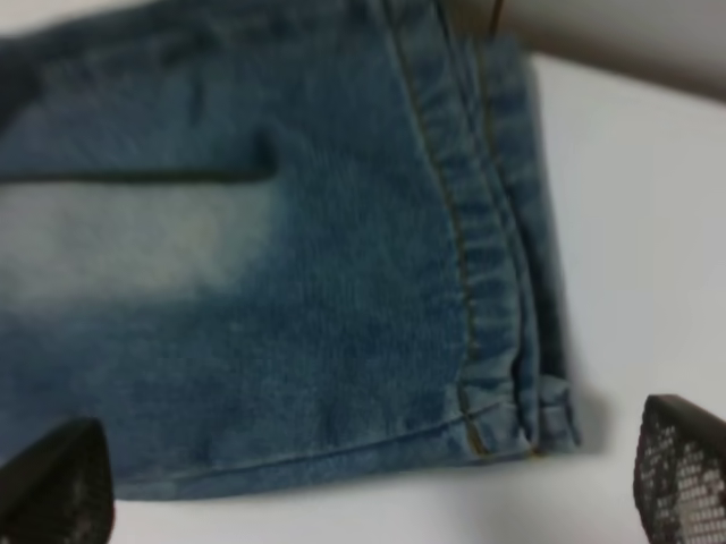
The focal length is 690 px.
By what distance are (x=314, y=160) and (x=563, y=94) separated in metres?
0.097

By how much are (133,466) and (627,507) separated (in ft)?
0.572

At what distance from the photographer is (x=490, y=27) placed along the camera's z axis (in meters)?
0.266

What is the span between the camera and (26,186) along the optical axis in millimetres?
270

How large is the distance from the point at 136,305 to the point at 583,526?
18.0 centimetres

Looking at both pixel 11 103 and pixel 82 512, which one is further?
pixel 11 103

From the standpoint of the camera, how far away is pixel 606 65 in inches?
10.50

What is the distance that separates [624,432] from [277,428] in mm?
122

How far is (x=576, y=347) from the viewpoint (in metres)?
0.250

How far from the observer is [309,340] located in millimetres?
251

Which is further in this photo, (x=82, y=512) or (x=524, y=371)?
(x=524, y=371)

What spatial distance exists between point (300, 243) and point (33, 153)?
110 mm

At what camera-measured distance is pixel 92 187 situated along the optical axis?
0.881 ft

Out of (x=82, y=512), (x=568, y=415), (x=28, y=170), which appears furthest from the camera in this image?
(x=28, y=170)

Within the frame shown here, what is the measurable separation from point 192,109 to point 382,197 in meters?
0.082

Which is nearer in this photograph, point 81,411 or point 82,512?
point 82,512

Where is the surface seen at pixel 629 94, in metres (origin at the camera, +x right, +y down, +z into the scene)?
(0.098, -0.067, 0.260)

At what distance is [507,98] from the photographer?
0.853 feet

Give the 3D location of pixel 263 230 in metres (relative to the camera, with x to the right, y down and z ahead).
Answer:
(-0.039, -0.016, 0.262)

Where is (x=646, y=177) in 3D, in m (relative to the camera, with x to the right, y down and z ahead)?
(0.103, -0.035, 0.256)

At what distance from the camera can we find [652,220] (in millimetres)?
254

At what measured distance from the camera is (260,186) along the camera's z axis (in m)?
0.264

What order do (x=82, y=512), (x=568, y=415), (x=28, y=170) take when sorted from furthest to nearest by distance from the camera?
(x=28, y=170) > (x=568, y=415) > (x=82, y=512)
